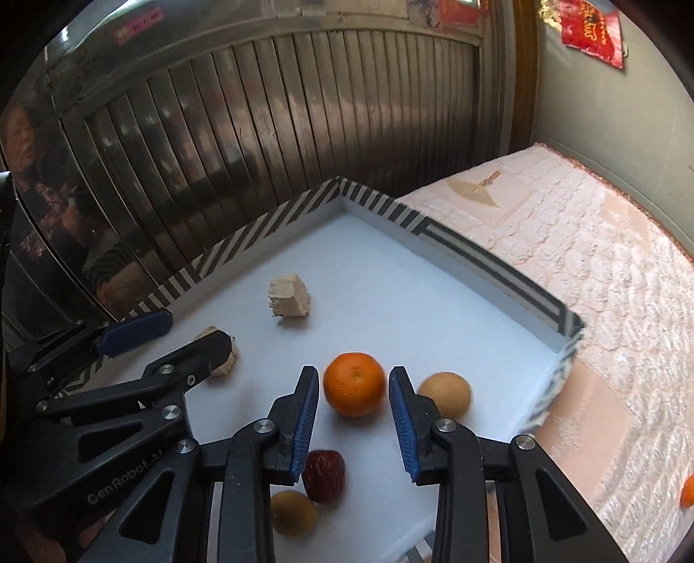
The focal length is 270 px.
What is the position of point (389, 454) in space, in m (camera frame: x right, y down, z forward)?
(0.021, 0.074, 0.119)

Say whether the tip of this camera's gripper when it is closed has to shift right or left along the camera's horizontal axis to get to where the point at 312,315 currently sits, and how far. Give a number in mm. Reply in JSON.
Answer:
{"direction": "left", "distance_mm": 25}

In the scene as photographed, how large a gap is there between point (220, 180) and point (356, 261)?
17.6 cm

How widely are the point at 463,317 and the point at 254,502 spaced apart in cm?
15.3

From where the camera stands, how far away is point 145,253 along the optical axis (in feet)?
0.71

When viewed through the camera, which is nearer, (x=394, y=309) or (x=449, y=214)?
(x=394, y=309)

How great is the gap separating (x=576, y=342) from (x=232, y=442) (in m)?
0.16

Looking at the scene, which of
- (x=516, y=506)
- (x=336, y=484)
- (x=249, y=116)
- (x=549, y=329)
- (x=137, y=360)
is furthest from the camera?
(x=249, y=116)

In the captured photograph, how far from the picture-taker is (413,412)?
8.5 cm

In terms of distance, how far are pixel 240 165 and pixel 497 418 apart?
1.025 ft

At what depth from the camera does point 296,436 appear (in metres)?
0.07

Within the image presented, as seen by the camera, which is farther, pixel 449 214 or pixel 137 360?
pixel 449 214

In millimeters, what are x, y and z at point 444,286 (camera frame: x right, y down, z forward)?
(66, -14, 177)

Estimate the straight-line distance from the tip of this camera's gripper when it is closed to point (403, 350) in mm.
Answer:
41

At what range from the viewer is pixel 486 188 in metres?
0.26

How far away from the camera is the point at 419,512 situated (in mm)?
98

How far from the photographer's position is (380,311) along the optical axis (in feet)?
0.56

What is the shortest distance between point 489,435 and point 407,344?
0.237ft

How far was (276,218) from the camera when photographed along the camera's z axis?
0.665ft

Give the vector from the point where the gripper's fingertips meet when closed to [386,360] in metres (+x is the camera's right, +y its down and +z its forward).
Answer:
(0.021, -0.006, 0.021)

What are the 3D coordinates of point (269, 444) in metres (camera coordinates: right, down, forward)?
(-0.024, 0.041, 0.070)

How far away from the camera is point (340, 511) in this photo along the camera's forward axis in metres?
0.10

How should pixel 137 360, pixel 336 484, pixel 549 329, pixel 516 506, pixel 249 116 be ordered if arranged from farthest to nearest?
pixel 249 116, pixel 137 360, pixel 549 329, pixel 336 484, pixel 516 506

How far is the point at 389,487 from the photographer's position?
0.11 meters

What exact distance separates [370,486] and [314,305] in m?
0.12

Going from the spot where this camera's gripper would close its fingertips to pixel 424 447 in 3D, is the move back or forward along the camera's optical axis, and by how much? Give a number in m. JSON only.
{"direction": "back", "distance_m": 0.059}

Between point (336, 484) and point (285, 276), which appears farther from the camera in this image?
point (285, 276)
